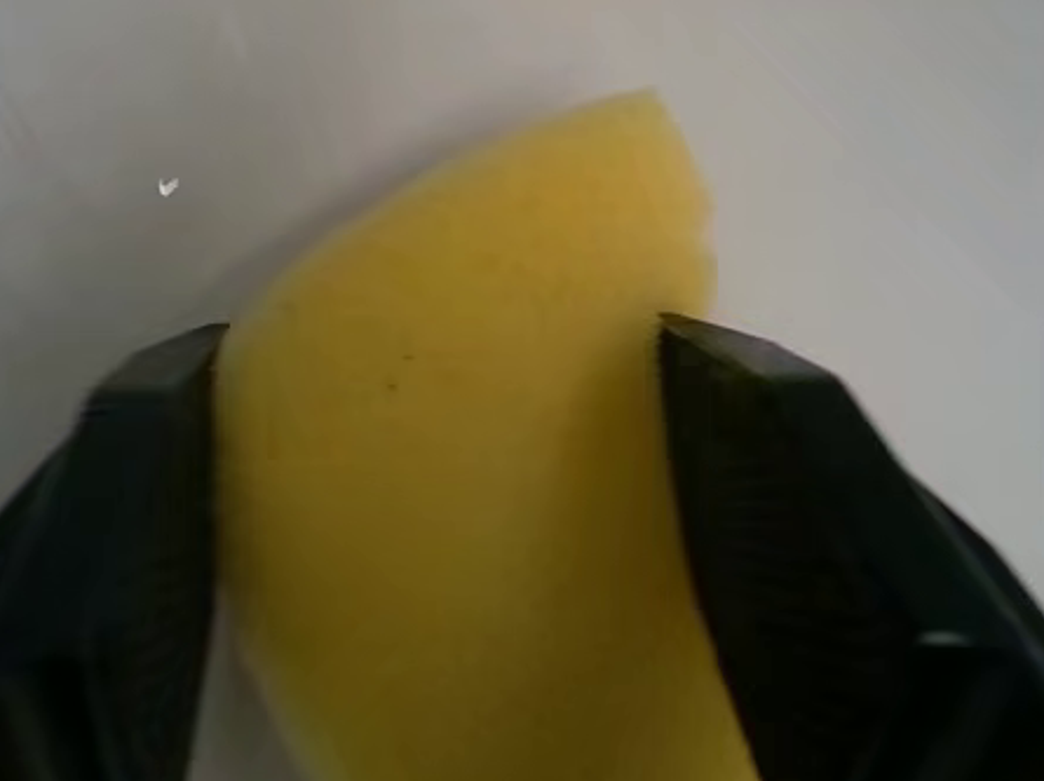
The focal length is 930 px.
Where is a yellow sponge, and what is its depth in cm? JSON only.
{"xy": [477, 641], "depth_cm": 8.1}
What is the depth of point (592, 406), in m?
0.09
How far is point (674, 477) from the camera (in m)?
0.09
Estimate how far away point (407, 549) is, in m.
0.08
